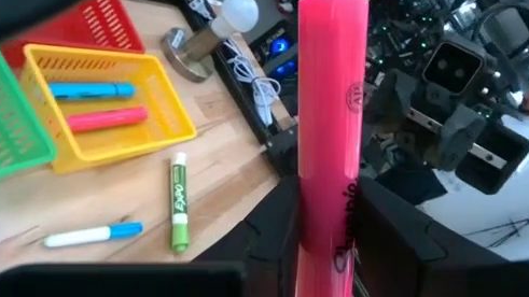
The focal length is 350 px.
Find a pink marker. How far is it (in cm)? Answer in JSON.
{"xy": [333, 13], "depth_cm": 8.3}
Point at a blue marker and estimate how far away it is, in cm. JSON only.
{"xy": [68, 92], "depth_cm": 34.5}
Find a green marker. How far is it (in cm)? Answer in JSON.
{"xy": [180, 215], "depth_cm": 39.1}
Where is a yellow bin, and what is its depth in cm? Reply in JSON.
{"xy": [154, 130], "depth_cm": 42.5}
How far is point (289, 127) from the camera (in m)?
0.721
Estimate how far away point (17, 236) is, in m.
0.268
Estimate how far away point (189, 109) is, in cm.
52.7
